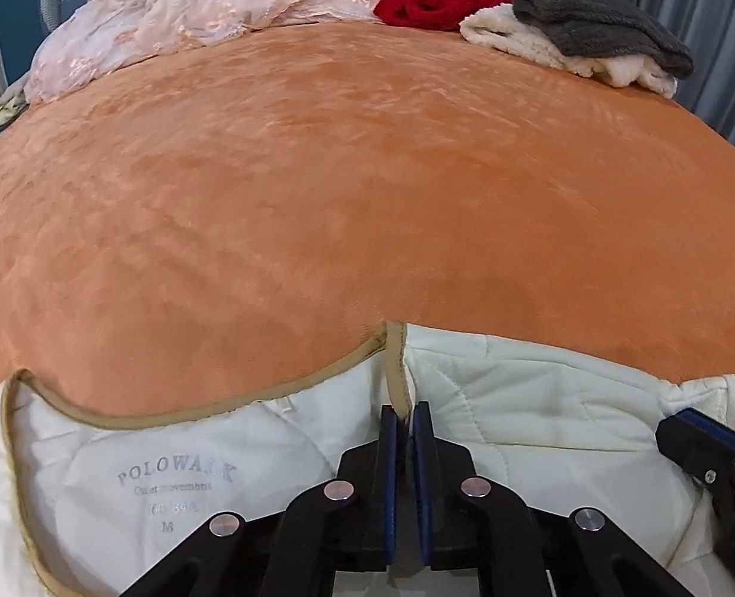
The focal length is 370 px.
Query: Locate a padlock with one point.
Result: No padlock visible.
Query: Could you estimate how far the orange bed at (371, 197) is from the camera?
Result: 191 mm.
